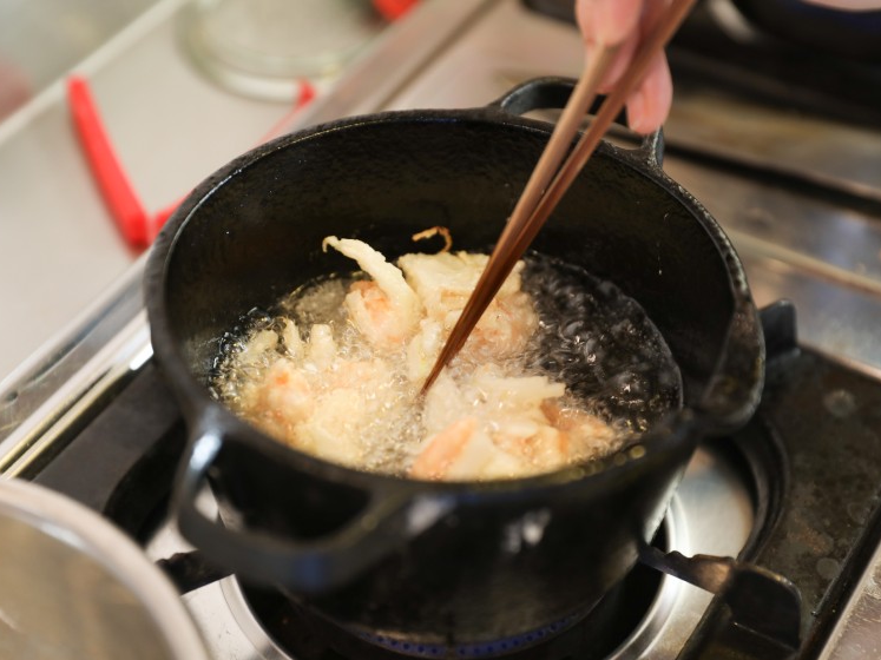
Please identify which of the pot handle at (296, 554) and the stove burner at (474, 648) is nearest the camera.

The pot handle.

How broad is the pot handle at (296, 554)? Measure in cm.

7.2cm.

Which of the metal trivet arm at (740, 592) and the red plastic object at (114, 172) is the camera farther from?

The red plastic object.

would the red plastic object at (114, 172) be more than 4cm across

Yes.

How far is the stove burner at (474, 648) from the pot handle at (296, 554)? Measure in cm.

13.5cm.

